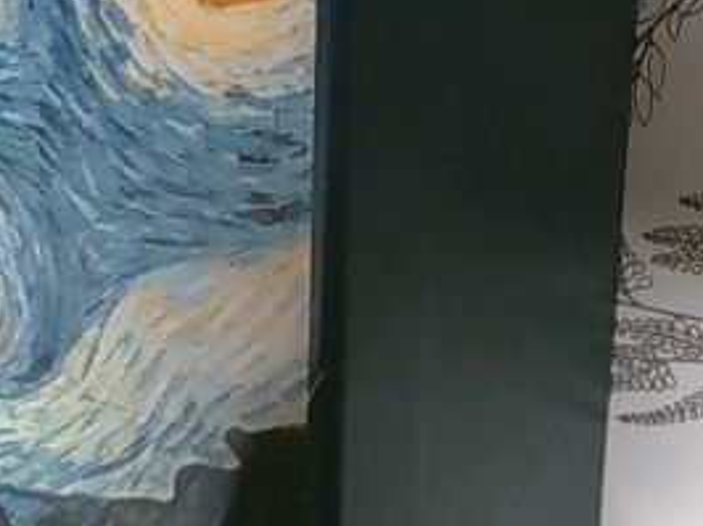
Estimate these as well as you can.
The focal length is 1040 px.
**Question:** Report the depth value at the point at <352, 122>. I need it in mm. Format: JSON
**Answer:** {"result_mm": 88}

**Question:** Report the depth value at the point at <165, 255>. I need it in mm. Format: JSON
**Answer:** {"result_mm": 100}

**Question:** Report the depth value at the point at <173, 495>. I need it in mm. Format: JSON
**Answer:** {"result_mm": 105}

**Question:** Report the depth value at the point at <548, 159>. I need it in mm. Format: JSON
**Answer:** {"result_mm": 124}

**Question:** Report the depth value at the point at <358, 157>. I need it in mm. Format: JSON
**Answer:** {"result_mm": 89}

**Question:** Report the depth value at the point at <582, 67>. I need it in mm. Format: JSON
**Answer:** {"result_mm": 130}

